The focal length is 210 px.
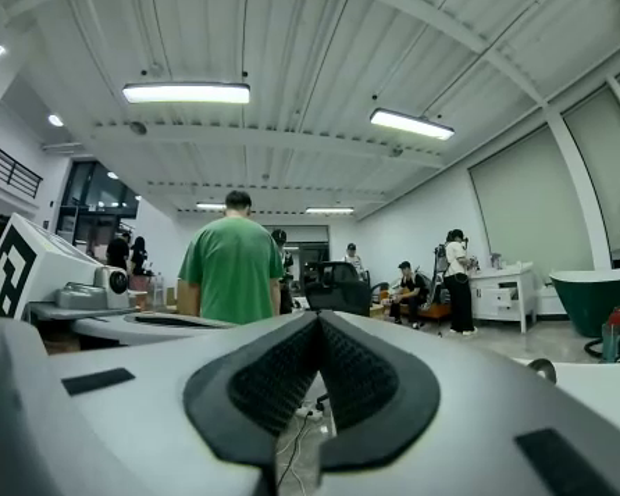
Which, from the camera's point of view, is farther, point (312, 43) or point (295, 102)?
point (295, 102)

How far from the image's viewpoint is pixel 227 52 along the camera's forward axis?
1278 mm

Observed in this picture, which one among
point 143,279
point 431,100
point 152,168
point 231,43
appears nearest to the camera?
point 231,43

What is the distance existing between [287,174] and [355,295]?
9.916 feet

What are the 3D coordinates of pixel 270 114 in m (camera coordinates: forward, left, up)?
(2.168, 0.496, 1.577)

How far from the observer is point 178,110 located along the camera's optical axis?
191.7cm

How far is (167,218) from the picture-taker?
5.141 metres

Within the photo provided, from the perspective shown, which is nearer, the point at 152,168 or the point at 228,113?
the point at 228,113

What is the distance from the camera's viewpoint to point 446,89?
4.889 feet

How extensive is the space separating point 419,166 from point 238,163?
11.281 feet

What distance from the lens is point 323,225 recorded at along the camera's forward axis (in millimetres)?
5394

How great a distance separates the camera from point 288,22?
106.1cm

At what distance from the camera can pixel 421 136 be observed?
263.8cm

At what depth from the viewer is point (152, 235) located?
5.059 metres

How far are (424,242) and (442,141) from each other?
7.040 feet

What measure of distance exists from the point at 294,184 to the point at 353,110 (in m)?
2.318

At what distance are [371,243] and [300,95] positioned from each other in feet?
15.358

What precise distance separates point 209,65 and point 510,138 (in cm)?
404.3

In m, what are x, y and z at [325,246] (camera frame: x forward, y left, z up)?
(5.308, -0.402, 0.029)

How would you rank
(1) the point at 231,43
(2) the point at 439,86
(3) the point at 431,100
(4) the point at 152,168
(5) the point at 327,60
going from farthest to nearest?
(4) the point at 152,168
(3) the point at 431,100
(2) the point at 439,86
(5) the point at 327,60
(1) the point at 231,43

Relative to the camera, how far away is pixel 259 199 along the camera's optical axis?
4732 millimetres

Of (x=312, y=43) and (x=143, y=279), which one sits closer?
(x=312, y=43)

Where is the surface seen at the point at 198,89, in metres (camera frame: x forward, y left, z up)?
(1.338, 0.974, 1.287)
